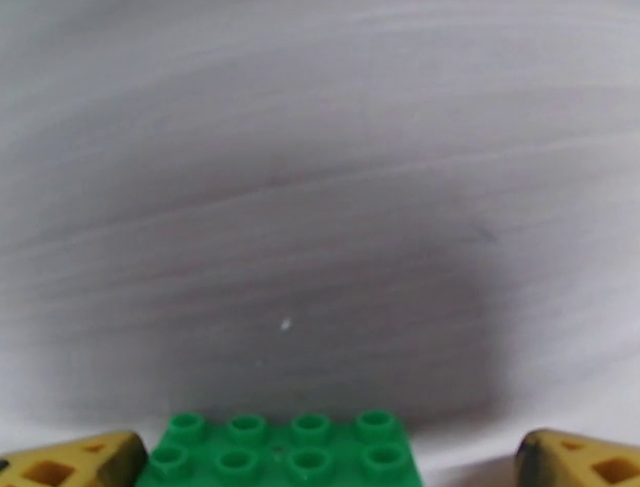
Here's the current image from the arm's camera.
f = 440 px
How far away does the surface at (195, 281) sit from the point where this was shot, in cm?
Somewhere near 10.1 centimeters.
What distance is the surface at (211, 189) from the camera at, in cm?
Estimated at 9.8 centimeters.
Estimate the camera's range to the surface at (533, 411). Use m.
Estimated at 0.107 meters.
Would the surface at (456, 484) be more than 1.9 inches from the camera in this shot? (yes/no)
yes
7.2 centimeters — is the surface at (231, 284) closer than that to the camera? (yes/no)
no
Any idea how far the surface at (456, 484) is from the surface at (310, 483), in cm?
About 5.9 centimeters apart.
